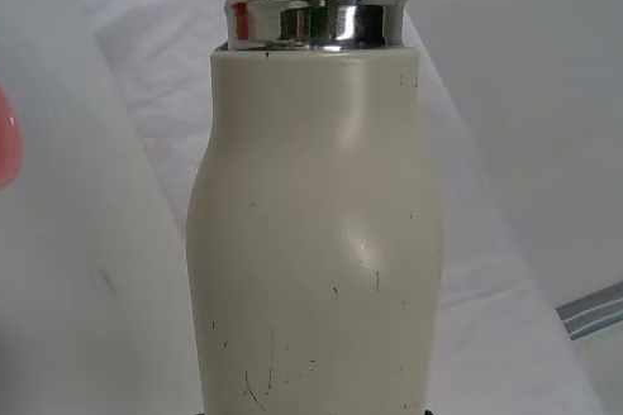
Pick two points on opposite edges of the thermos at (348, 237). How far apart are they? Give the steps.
Physical size ≈ 6.4 cm
Opposite edges: (186, 237), (442, 237)
Size in pixels = 442 − 186 = 256 px
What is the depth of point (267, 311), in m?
0.116
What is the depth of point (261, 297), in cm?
11.5
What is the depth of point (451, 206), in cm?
51.2
